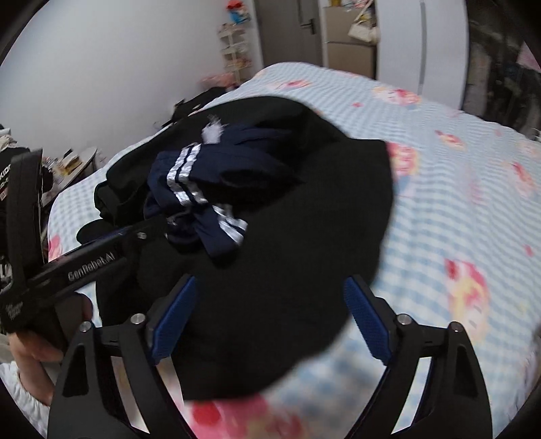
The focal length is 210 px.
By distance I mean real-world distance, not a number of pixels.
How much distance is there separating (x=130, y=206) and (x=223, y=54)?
2277mm

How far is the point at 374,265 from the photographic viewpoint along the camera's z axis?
212 millimetres

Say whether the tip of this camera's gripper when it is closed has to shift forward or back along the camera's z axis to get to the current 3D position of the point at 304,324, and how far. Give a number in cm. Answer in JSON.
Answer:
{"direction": "forward", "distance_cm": 2.9}

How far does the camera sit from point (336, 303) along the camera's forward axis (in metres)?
0.171

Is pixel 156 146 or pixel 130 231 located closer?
pixel 130 231

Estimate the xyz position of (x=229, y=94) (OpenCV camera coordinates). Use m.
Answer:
(-0.177, -0.570, 0.778)

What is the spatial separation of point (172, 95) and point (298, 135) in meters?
1.906

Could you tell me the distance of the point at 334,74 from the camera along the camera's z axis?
76.5 centimetres

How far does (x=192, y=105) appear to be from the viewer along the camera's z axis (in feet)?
4.945

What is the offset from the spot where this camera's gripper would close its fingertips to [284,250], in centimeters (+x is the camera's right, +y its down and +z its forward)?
(1.3, -1.3, 5.8)

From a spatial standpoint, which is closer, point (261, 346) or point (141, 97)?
point (261, 346)

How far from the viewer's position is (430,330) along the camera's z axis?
0.199 ft

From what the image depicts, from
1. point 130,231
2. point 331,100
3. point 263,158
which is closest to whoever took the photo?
point 130,231

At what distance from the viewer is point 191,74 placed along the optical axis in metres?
1.523

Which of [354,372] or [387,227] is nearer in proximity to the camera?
[354,372]

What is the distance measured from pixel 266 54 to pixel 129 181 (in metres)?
2.699

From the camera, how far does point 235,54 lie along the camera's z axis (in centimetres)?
169.0

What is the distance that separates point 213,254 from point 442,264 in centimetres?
26.9

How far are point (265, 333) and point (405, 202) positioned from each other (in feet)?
0.948

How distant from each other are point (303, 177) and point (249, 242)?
0.324 feet

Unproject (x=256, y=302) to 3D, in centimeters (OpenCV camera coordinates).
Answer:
(-1.1, 6.4, 16.4)

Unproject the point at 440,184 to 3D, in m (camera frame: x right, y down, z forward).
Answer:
(0.307, -0.073, 0.279)

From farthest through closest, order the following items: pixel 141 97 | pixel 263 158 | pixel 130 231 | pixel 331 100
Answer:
pixel 141 97
pixel 331 100
pixel 263 158
pixel 130 231

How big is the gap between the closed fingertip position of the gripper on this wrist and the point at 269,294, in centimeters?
4.5

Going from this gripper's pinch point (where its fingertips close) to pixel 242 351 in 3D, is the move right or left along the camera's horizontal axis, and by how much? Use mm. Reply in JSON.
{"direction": "left", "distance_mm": 22}

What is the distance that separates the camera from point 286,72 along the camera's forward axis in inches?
32.64

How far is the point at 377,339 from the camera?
68 mm
